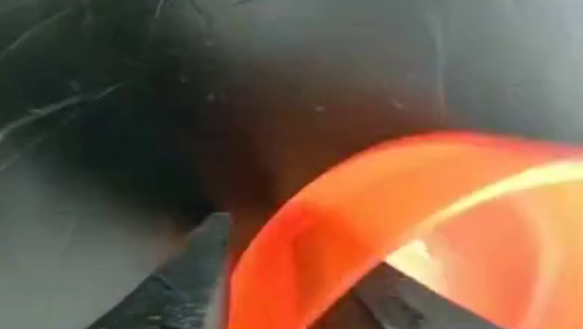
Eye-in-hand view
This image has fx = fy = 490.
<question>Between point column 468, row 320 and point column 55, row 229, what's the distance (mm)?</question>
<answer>About 84 millimetres.</answer>
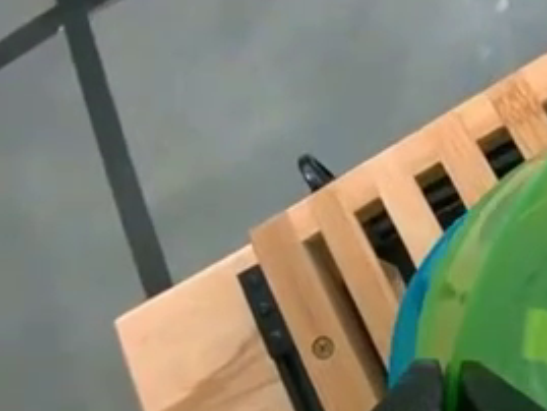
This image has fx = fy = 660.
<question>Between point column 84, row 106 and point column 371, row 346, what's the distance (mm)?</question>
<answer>About 1520 millimetres.</answer>
